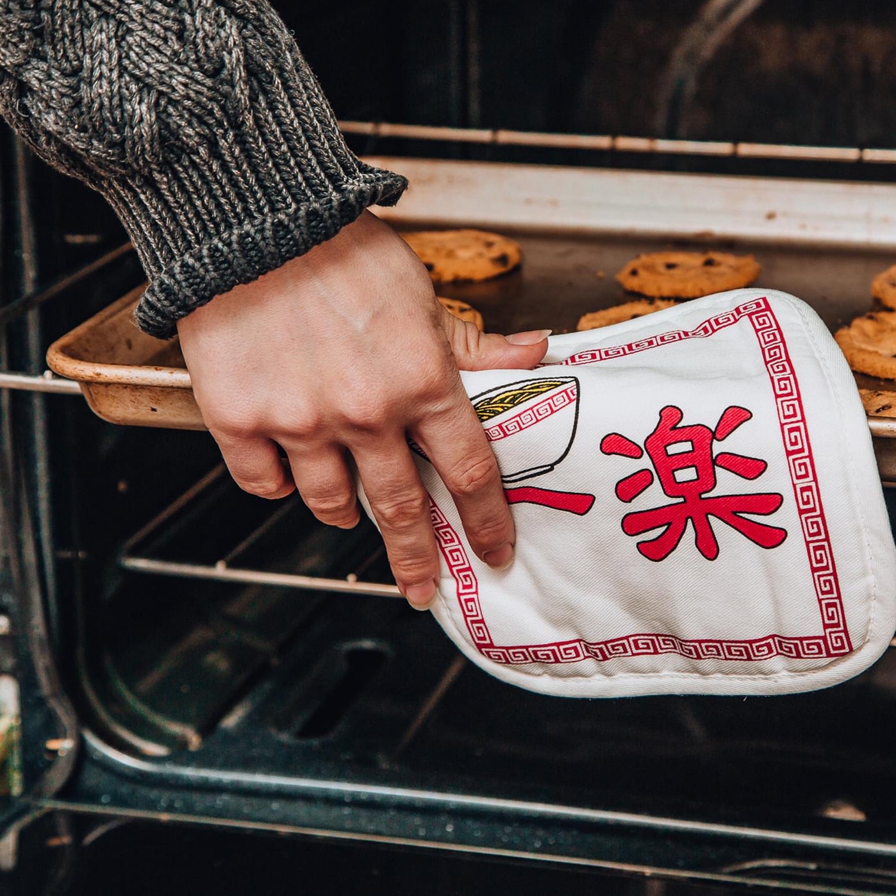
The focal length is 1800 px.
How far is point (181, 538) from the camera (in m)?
0.89
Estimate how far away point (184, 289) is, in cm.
58.6
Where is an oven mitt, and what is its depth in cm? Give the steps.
Position in the image: (680, 511)
Opposite edges: (439, 585), (869, 456)
Size in the image = sqrt((869 - 439)^2 + (585 - 456)^2) = 449 px
Physical size ≈ 16.4 cm
Distance from the camera = focal length * physical size / size in the image = 1800 * 16.4 / 449 = 65.7 cm
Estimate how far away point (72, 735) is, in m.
0.81
